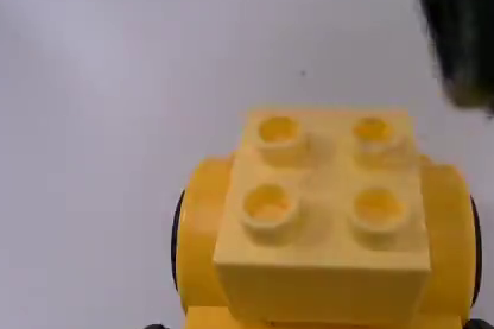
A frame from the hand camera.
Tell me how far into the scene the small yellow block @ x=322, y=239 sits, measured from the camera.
7.1 centimeters
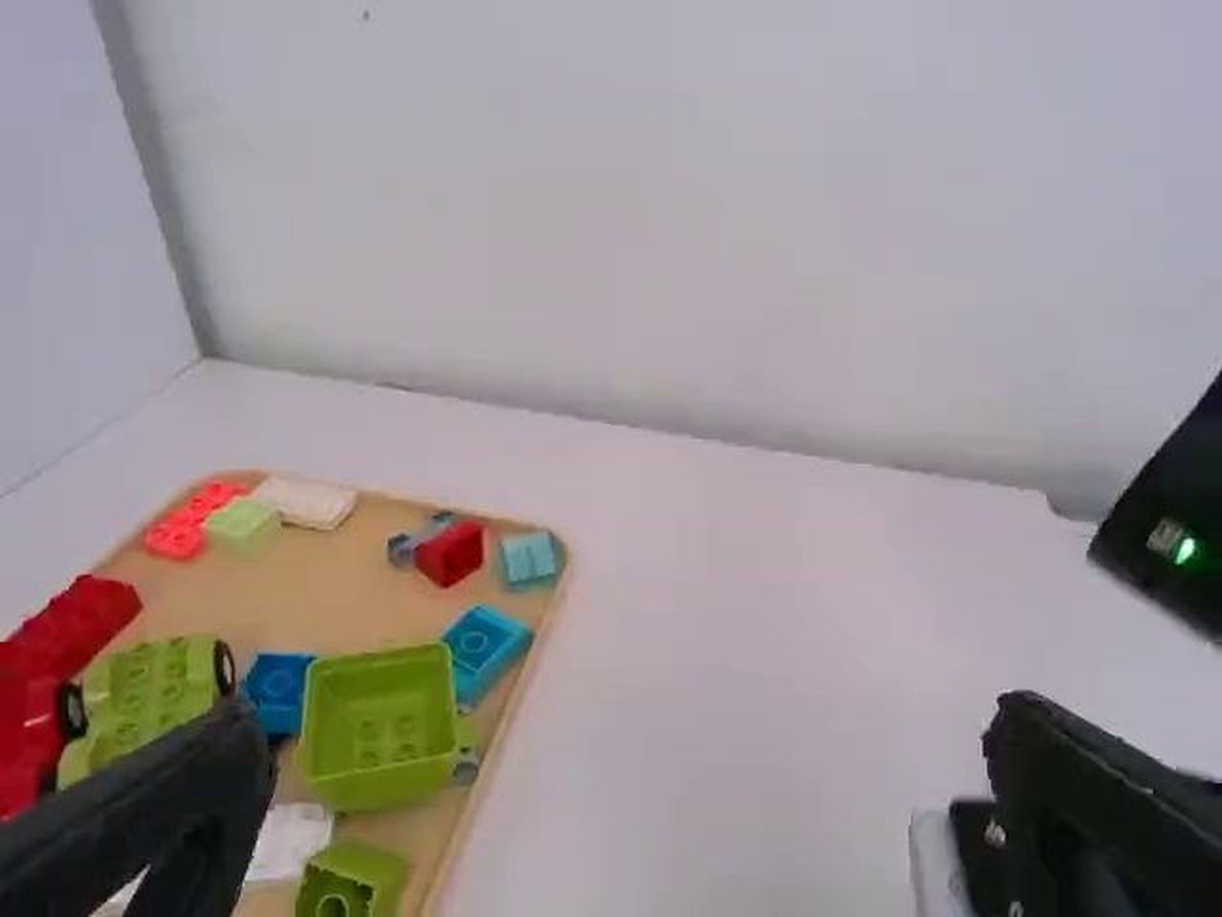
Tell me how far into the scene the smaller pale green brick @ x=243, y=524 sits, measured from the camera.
45.4 centimeters
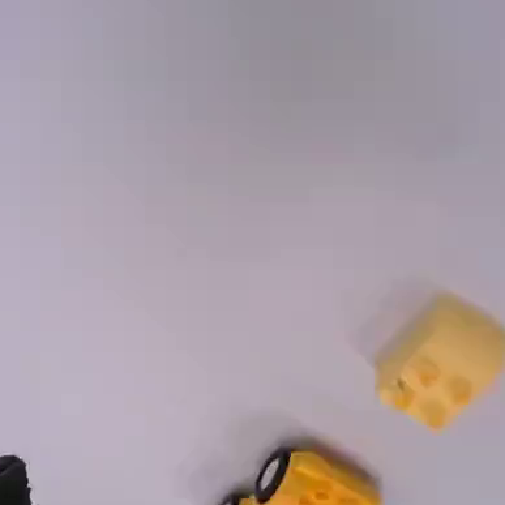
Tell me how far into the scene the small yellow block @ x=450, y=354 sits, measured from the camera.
19.1 centimeters
